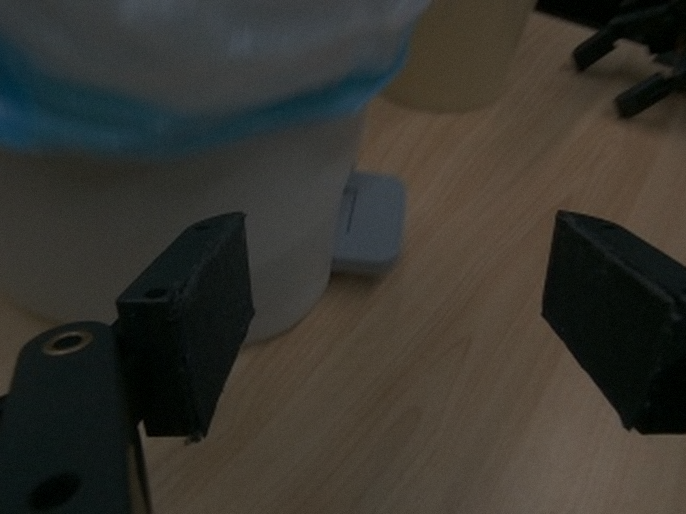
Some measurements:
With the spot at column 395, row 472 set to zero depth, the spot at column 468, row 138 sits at 7 inches.
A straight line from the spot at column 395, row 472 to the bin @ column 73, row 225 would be 6 inches long.
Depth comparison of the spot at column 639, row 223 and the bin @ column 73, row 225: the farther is the spot at column 639, row 223.
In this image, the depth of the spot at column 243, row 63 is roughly 4 inches.
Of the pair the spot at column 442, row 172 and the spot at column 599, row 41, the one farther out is the spot at column 599, row 41.
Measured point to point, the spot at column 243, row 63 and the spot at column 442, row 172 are 10 inches apart.
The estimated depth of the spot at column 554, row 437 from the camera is 8 inches.
